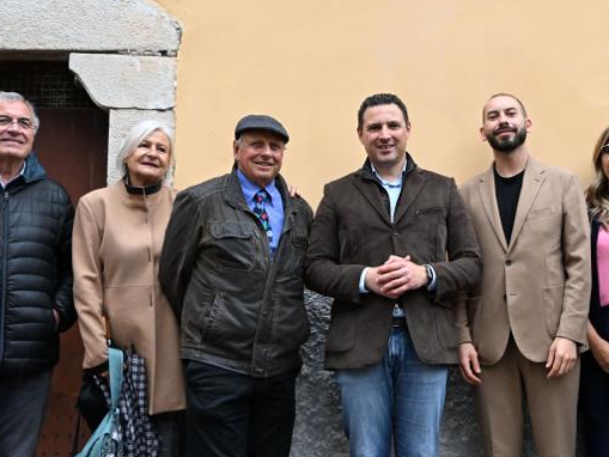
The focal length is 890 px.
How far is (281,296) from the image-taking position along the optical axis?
11.1 ft

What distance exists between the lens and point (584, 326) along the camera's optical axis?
134 inches

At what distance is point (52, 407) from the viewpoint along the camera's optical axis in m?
4.24

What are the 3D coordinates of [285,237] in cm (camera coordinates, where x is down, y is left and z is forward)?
(3, 7, 345)

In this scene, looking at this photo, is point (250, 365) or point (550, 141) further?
point (550, 141)

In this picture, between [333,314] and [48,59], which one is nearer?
[333,314]

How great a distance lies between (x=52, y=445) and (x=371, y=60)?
2.31 meters

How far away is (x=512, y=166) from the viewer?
3.66 m

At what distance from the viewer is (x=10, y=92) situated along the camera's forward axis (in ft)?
13.1

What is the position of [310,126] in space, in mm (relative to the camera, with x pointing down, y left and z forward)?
(-467, -31, 4071)

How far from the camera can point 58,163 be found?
436 cm

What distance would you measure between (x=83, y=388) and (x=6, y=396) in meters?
0.31

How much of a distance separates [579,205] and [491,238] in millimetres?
389

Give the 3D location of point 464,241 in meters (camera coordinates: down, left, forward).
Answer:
(0.05, -0.64, 3.48)

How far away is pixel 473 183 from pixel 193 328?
1.32 meters

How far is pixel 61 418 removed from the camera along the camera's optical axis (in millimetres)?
4245

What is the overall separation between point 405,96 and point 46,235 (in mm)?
1664

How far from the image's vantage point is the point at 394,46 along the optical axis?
13.4 feet

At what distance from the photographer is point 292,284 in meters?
3.44

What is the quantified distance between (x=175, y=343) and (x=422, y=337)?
3.21ft

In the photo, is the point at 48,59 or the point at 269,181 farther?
the point at 48,59
